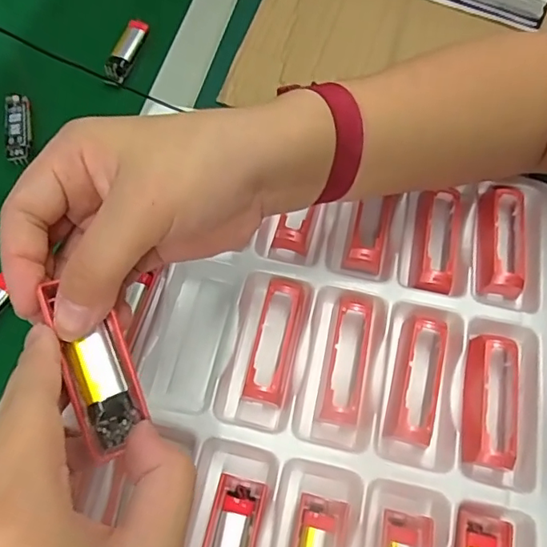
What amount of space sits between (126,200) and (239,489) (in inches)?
7.57

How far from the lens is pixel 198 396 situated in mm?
351

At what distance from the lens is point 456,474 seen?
31.6 centimetres

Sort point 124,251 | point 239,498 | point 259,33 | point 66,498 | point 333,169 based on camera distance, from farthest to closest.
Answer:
point 259,33 → point 239,498 → point 333,169 → point 124,251 → point 66,498

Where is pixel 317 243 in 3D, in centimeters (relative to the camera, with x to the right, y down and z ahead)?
(3.1, -2.1, 37.8)

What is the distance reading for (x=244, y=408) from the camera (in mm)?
346

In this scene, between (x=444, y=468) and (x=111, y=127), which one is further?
(x=444, y=468)

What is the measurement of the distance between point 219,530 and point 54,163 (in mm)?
216

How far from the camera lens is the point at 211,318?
1.235 ft

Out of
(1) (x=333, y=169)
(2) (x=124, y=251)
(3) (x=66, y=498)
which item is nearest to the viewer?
(3) (x=66, y=498)

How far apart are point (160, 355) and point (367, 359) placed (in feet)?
0.440

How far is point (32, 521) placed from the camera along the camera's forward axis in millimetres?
148

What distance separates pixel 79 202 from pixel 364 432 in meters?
0.211

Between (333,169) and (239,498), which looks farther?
(239,498)

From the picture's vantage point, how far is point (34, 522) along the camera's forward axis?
5.82 inches

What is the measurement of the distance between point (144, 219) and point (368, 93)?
164 millimetres

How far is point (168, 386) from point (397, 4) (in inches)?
15.85

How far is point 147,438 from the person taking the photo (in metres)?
0.214

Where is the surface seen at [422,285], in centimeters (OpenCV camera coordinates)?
(9.9, 0.8, 36.2)

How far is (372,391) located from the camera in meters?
0.337

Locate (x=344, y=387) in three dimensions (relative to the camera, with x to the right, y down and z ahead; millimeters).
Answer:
(43, 69, 331)

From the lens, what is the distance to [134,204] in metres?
0.208

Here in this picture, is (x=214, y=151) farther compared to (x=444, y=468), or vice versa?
(x=444, y=468)
